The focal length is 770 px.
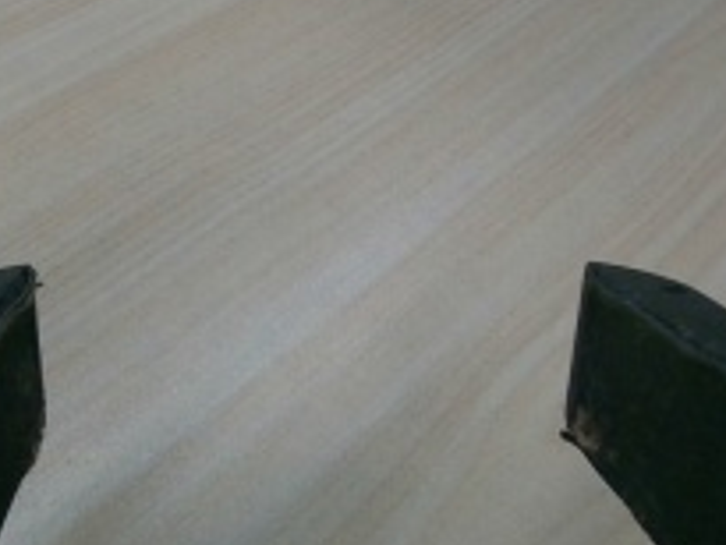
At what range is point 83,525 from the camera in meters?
0.12

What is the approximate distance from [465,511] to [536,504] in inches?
0.49

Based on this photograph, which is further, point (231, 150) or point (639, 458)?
point (231, 150)

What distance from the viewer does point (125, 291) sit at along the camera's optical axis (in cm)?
14.1

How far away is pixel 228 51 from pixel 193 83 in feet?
0.05

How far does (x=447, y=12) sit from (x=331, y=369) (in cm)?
11.1

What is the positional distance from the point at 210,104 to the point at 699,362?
0.406 ft

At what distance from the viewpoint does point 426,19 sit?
0.20 meters

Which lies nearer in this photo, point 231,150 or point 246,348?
point 246,348

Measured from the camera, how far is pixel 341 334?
146 millimetres

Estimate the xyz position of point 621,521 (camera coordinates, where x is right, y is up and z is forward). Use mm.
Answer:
(42, -42, 137)

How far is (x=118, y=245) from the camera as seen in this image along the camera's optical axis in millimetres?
147

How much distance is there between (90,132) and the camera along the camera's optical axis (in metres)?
0.16

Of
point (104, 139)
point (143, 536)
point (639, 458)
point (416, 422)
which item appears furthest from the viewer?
point (104, 139)

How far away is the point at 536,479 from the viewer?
138 millimetres

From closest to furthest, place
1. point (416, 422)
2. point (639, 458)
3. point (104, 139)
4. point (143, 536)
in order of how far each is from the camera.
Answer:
point (639, 458)
point (143, 536)
point (416, 422)
point (104, 139)

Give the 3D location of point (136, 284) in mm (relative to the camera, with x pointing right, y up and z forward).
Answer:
(-44, -2, 143)

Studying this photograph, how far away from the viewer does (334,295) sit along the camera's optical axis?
150 mm

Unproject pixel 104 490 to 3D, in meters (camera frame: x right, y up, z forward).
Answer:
(-0.042, -0.036, 0.121)

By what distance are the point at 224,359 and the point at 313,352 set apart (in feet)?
0.05

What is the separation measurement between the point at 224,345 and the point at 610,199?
3.64 inches

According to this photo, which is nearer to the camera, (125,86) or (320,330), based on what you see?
(320,330)

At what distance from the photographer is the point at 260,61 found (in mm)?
183
